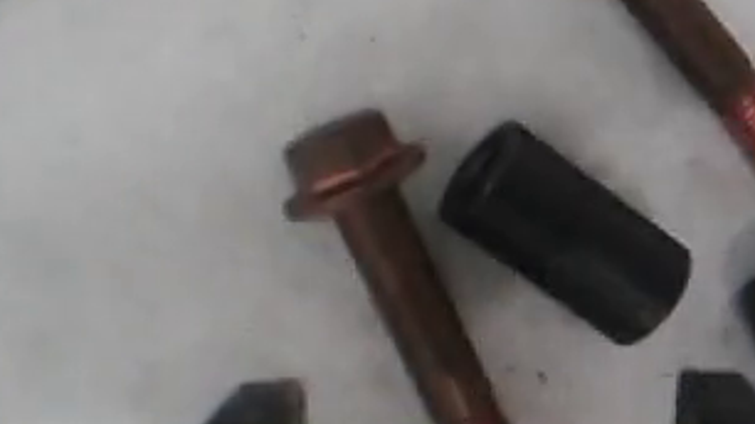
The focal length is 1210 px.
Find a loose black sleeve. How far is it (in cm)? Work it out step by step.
Pixel: (568, 235)
Edge pixels: (465, 160), (672, 311)
Size in the image = √((672 − 465)² + (311 − 160)²) = 256 px
Real size ≈ 3.7 cm
Depth = focal length × real size ÷ size in the image = 1210 × 3.7 ÷ 256 = 17.5 cm
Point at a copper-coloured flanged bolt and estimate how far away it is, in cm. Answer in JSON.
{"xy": [423, 341], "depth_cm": 16.9}
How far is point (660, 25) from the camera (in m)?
0.18
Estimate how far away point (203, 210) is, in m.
0.17
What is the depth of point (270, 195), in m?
0.17
